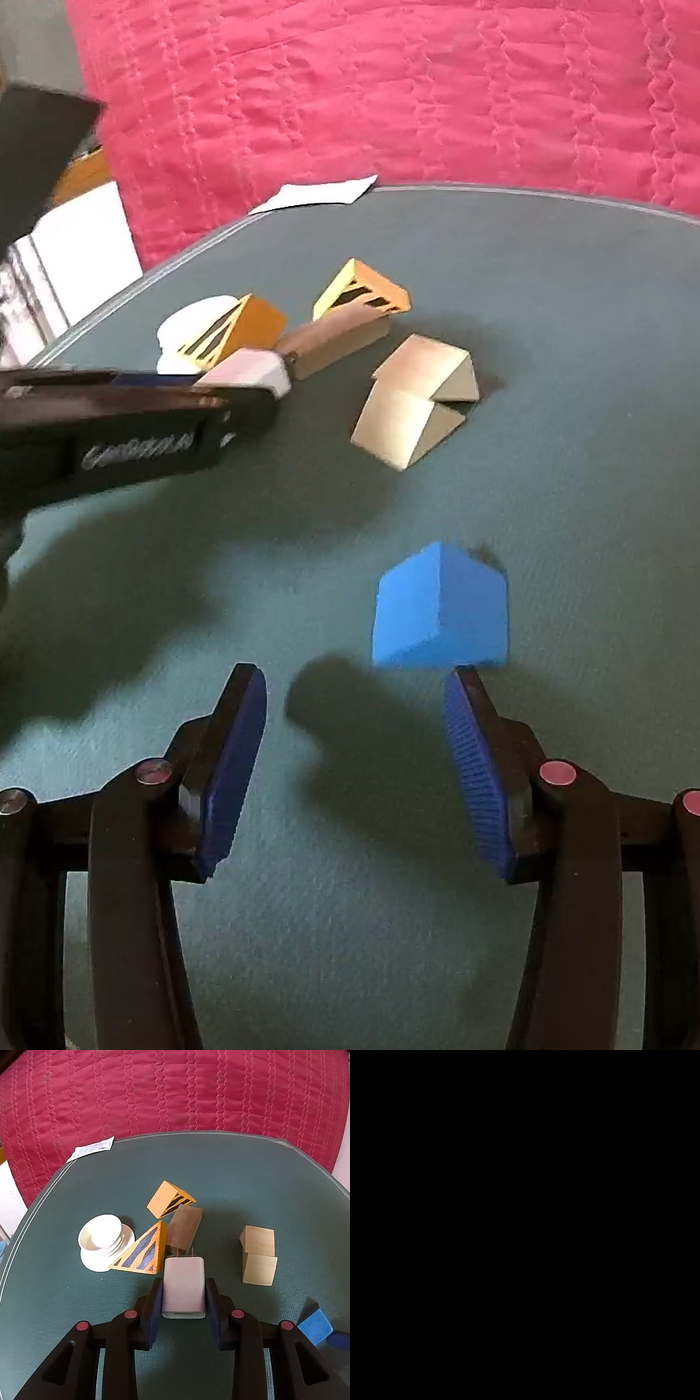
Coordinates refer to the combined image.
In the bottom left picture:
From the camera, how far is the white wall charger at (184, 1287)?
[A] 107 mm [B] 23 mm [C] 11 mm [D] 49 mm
[A] 107 mm
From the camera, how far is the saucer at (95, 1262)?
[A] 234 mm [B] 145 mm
[B] 145 mm
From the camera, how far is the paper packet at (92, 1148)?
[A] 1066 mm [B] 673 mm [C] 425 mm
[C] 425 mm
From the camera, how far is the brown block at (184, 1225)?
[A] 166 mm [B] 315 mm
[A] 166 mm
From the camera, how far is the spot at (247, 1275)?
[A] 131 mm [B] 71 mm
[A] 131 mm
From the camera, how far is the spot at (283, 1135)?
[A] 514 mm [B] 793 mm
[A] 514 mm
